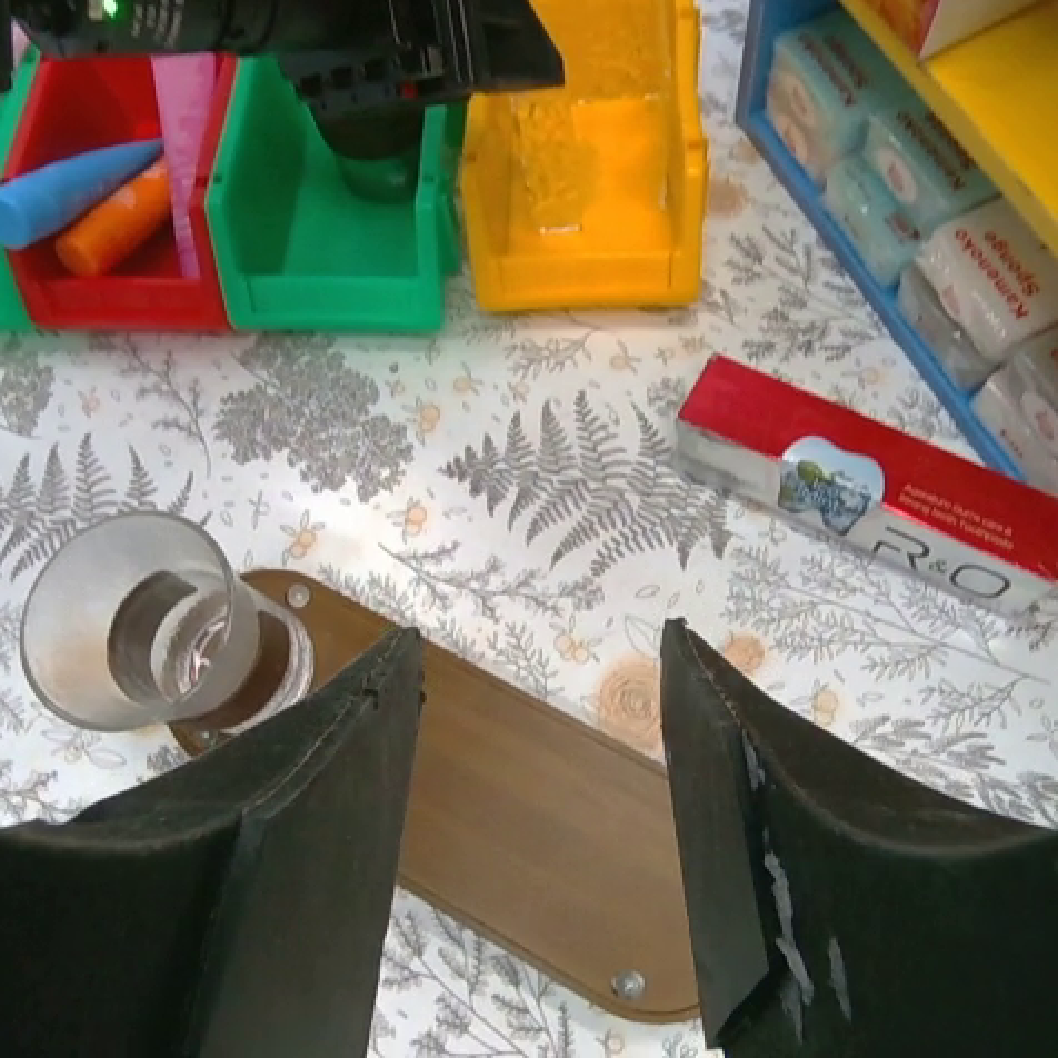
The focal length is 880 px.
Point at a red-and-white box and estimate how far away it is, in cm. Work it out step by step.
Position in the image: (850, 478)
Edge pixels: (851, 544), (898, 431)
Size in pixels = √((898 − 851)² + (544 − 431)²) = 122 px
True size ≈ 5.8 cm
Distance from the camera = focal length × true size ÷ size in pixels = 880 × 5.8 ÷ 122 = 41.8 cm
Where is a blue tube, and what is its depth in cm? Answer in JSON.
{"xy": [30, 207], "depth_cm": 44.4}
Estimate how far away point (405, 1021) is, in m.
0.389
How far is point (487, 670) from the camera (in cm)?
43.7
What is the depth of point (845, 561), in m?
0.436
